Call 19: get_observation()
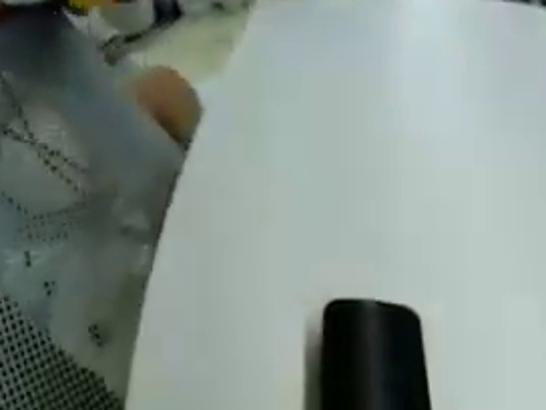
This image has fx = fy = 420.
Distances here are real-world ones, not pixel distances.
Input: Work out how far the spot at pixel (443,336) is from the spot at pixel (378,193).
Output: About 9.1 centimetres
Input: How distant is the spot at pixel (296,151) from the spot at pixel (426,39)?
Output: About 25.5 centimetres
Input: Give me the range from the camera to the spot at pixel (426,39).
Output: About 41.4 centimetres
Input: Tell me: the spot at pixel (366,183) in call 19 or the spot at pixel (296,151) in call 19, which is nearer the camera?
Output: The spot at pixel (366,183) in call 19
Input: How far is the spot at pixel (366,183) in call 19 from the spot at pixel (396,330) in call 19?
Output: About 11.4 centimetres
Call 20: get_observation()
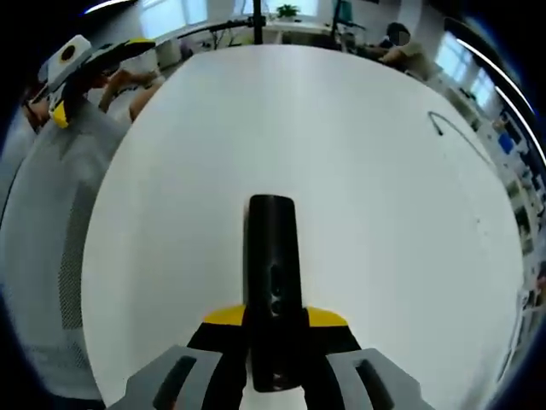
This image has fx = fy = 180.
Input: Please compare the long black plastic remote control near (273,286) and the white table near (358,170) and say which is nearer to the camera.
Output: The long black plastic remote control
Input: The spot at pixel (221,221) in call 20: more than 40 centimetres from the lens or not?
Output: No
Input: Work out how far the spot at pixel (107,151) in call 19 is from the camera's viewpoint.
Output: About 24.8 centimetres
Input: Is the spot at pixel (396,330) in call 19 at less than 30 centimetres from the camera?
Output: Yes
